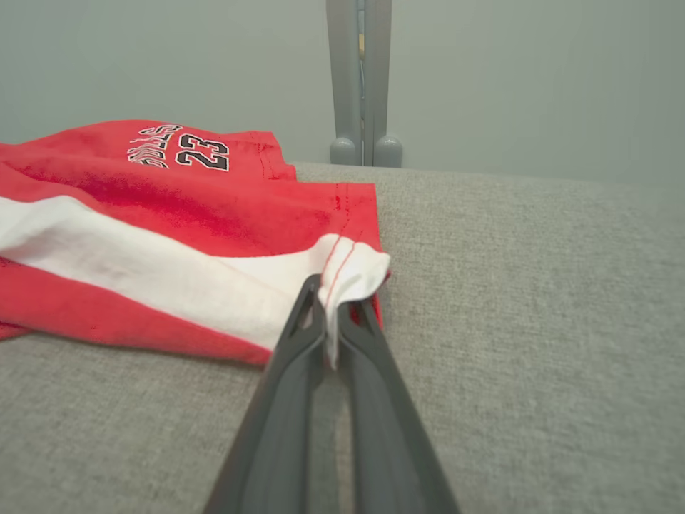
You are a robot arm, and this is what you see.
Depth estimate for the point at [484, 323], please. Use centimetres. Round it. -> 12 cm.
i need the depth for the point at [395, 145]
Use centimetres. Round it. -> 51 cm.
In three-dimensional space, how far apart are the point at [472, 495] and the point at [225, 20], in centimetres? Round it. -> 53 cm.
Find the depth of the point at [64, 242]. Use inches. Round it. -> 5 in.
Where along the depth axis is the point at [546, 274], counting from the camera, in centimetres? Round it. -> 14 cm.
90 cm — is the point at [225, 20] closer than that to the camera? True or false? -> True.
